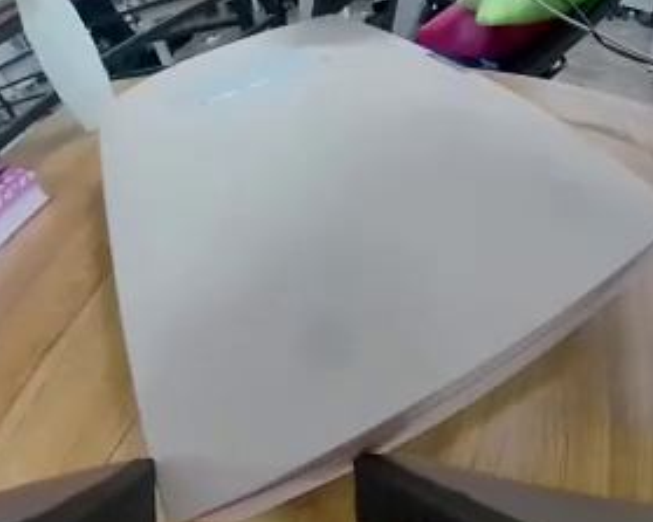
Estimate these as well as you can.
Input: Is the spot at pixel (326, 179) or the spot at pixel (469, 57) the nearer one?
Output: The nearer one is the spot at pixel (326, 179).
